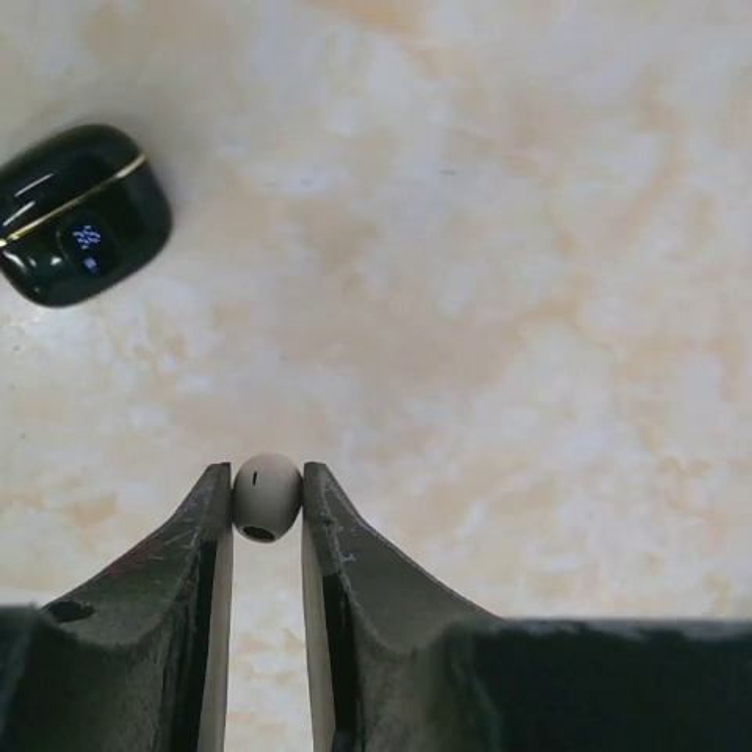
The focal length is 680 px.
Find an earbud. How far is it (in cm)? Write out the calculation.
Position in the image: (267, 484)
Opposite edges: (261, 540), (270, 453)
Apparent size = sqrt((270 - 261)^2 + (540 - 453)^2) = 87 px
True size ≈ 1.8 cm
Depth = focal length * true size / apparent size = 680 * 1.8 / 87 = 14.1 cm
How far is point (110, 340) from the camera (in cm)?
23.4
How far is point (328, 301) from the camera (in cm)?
25.5
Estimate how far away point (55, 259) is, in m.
0.192
